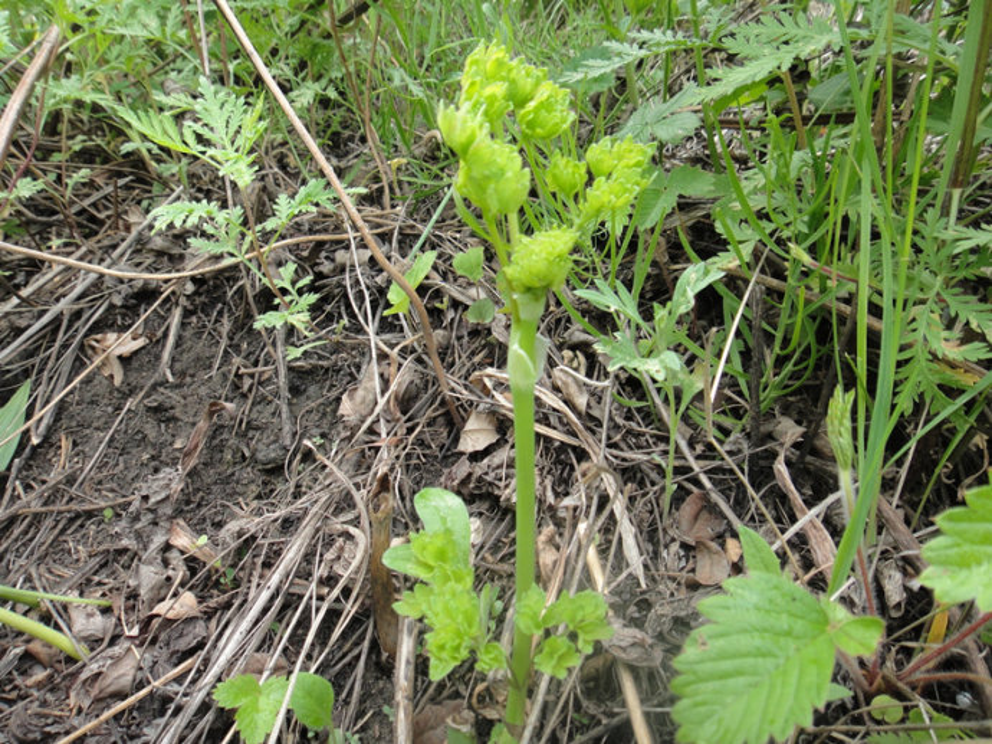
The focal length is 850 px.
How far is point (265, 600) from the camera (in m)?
0.348
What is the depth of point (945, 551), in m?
0.227
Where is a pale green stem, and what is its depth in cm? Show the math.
Pixel: (524, 500)
Edges: (518, 733), (526, 318)
Apparent size = √((526 - 518)² + (733 - 318)²) = 415 px
True size ≈ 12.6 cm
Depth = focal length × true size / apparent size = 850 × 12.6 / 415 = 25.8 cm
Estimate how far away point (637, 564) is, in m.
0.336
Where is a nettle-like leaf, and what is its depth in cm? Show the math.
Pixel: (761, 658)
Edges: (677, 738), (824, 600)
Apparent size = √((824 - 677)² + (738 - 600)²) = 202 px
True size ≈ 5.5 cm
Depth = focal length × true size / apparent size = 850 × 5.5 / 202 = 23.1 cm
